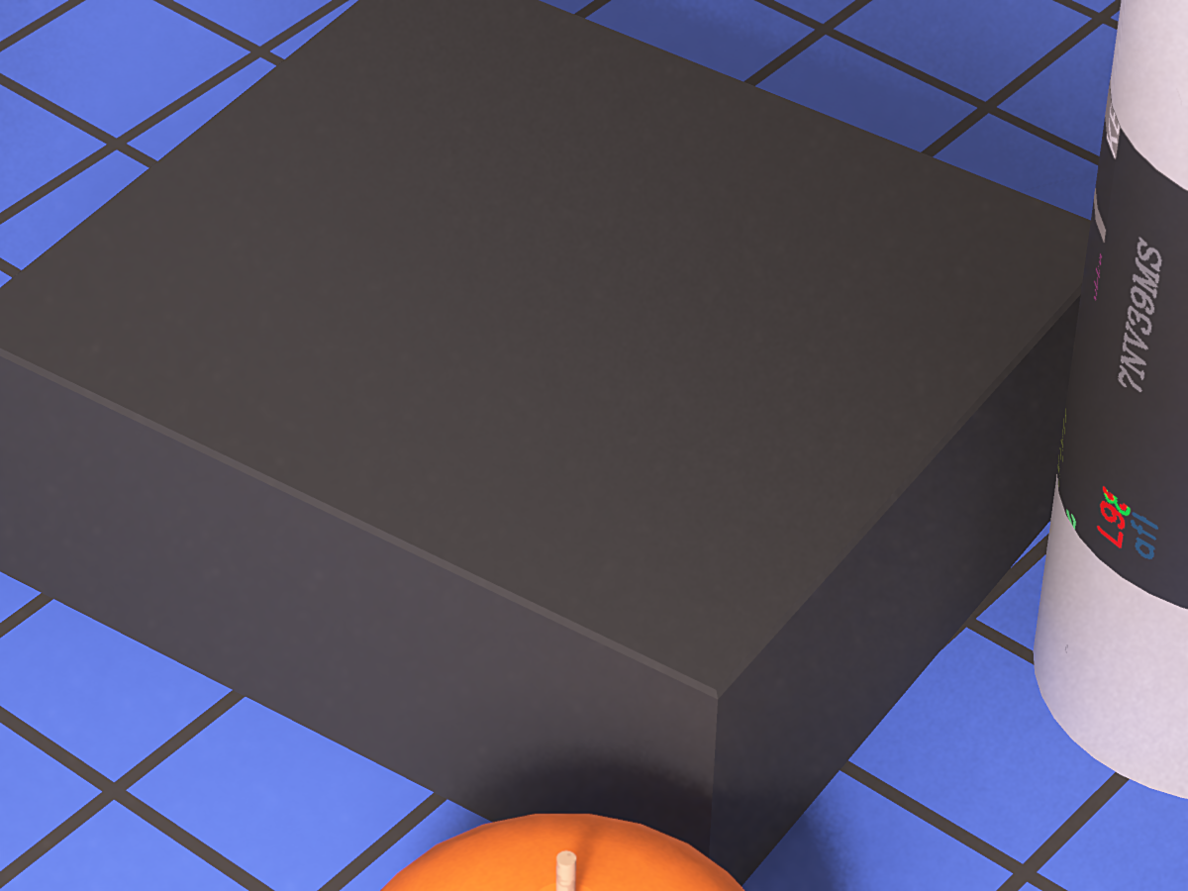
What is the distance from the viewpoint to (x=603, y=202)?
0.615 m

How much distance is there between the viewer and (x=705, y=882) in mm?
496

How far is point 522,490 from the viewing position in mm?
563

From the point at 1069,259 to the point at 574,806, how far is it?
12.4 centimetres

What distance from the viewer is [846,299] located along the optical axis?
598 millimetres

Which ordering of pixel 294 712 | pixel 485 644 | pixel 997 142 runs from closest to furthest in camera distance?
1. pixel 485 644
2. pixel 294 712
3. pixel 997 142

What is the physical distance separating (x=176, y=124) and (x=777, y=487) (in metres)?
0.198

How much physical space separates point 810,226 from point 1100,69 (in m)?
0.143

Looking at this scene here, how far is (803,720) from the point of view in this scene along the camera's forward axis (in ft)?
1.858

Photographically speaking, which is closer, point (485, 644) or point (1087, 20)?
point (485, 644)

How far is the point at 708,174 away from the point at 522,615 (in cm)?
10.7

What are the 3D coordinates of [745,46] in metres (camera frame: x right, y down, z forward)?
(0.030, -0.079, 0.737)

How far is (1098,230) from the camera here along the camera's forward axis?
544 mm

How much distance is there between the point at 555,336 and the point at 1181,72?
0.405 feet

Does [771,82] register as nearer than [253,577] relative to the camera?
No

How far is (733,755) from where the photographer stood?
54.6 centimetres

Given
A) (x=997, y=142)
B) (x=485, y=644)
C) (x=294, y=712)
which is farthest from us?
(x=997, y=142)

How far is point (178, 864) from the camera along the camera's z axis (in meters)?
0.574

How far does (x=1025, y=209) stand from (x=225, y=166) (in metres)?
0.133

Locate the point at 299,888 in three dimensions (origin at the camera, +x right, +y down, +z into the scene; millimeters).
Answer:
(-45, 68, 571)

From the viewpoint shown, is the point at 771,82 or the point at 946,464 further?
the point at 771,82

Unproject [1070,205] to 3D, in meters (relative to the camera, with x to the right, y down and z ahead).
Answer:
(0.090, -0.045, 0.701)

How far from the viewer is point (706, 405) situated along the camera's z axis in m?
0.578
